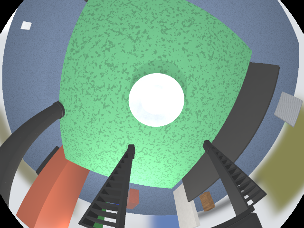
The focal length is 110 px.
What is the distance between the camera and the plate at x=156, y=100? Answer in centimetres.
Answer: 41 centimetres
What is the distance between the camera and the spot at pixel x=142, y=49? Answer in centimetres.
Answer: 34 centimetres
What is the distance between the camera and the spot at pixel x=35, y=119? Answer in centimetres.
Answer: 23 centimetres
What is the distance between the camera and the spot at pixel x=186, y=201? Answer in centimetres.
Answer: 147 centimetres
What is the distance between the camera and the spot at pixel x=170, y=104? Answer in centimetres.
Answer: 42 centimetres
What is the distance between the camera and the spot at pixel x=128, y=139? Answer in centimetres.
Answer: 48 centimetres
